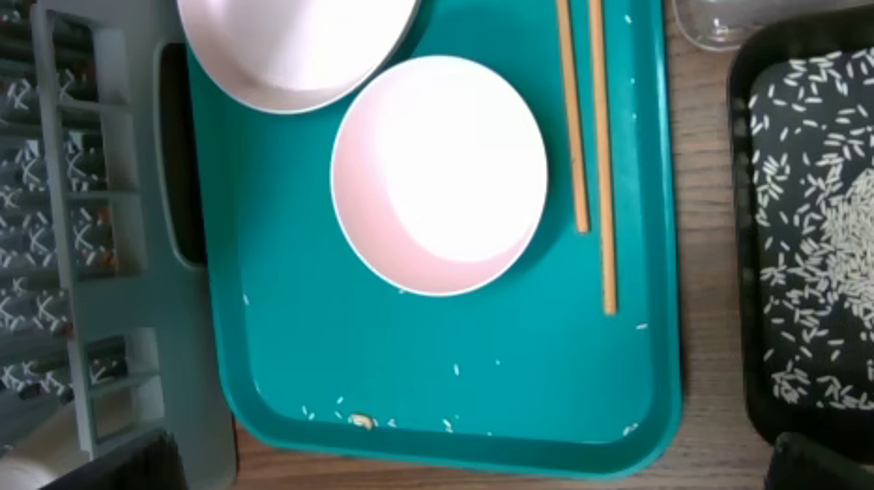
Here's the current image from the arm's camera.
Question: For the next grasp on the white bowl at (437, 154), shift left or shift right? Reply in plain English.
Answer: The white bowl at (437, 154) lies to the gripper's left.

Question: Right or left: which way to slide the gripper toward the chopstick at (579, 169)? Reply in plain English.
Answer: With respect to the fingers, the chopstick at (579, 169) is located on the right.

Question: What's the depth of the white bowl at (437, 154) in this frame in centimeters? Reply in plain English.
Answer: From where the picture was taken, the white bowl at (437, 154) is about 34.6cm away.

Question: Along the line the hand is pointing, how far ahead of the fingertips does the chopstick at (579, 169) lie in centimeters? Reply in plain English.
Answer: In the pointing direction, the distance still to close between the jaws and the chopstick at (579, 169) is 23.5cm.

